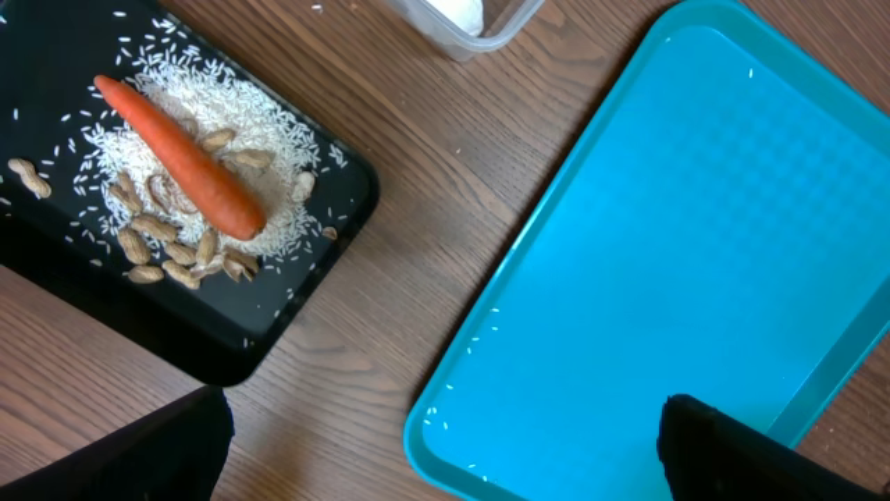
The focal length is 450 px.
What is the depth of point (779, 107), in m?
0.329
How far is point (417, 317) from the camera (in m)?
0.343
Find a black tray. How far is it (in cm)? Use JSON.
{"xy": [212, 329], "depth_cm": 32.8}
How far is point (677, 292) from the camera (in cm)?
35.3
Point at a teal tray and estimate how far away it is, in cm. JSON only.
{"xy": [690, 279], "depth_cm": 35.2}
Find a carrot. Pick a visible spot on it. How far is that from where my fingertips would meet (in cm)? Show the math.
Where the fingertips would meet: pixel (442, 412), depth ~ 9.5 cm
Carrot: pixel (227, 203), depth ~ 27.8 cm
Ahead = object depth - fingertip depth = 27.8 - 9.5 = 18.3 cm
Right of the fingertips ~ -13.5 cm
Down from the fingertips ~ -6.4 cm
Total distance = sqrt(ahead**2 + right**2 + down**2) = sqrt(18.3**2 + (-13.5)**2 + (-6.4)**2) = 23.6 cm
